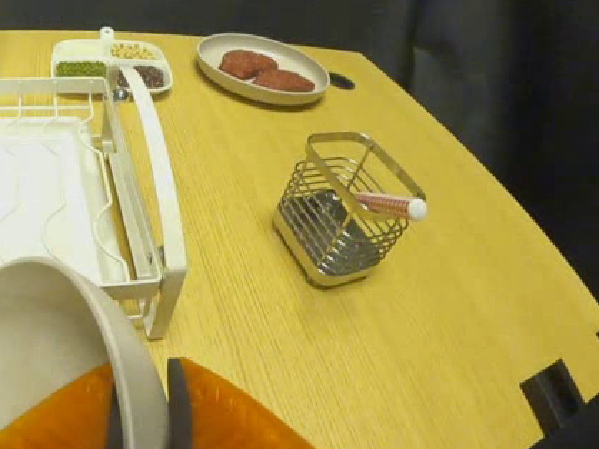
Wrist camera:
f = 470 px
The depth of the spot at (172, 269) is 10 inches.
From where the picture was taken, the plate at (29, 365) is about 7 inches away.
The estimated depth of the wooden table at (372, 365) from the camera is 14 inches.
